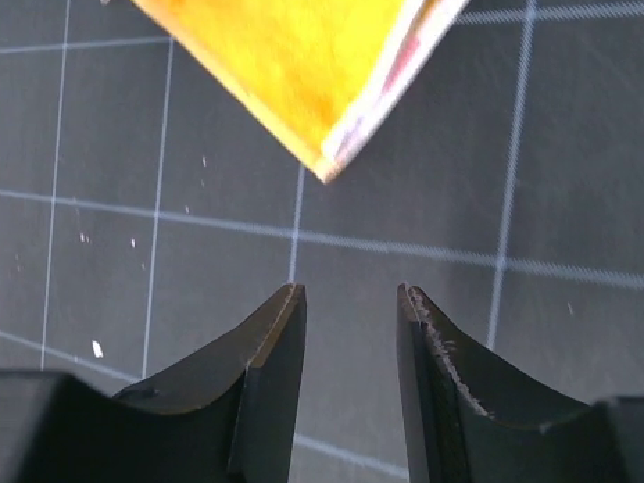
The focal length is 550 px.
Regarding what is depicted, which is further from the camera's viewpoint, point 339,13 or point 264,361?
point 339,13

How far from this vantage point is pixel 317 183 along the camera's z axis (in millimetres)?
283

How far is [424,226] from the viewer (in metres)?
0.253

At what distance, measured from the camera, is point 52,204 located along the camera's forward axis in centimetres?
39.9

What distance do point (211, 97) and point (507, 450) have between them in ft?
0.993

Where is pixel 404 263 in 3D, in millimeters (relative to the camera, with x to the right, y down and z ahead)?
(40, 10, 259)

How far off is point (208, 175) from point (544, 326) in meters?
0.201

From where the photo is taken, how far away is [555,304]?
0.733ft

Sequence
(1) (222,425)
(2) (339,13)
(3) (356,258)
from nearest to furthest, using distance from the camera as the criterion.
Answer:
(1) (222,425), (2) (339,13), (3) (356,258)

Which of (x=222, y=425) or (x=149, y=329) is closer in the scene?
(x=222, y=425)

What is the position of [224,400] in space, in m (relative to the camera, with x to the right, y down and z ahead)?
(-0.012, 0.020, 0.070)

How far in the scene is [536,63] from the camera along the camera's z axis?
0.739 feet

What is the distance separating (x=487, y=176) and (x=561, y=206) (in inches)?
1.34

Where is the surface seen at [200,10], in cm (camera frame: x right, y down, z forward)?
(-6.5, -12.3, 29.2)

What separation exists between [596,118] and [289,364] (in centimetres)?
17.4

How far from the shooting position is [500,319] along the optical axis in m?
0.236

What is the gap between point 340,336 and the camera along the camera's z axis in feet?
0.913

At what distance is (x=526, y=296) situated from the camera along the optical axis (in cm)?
23.0

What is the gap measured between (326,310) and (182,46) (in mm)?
183

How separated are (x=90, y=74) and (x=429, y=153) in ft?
0.821

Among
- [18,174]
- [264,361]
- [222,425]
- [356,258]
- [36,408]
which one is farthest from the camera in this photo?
[18,174]

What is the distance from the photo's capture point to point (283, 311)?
0.117 m
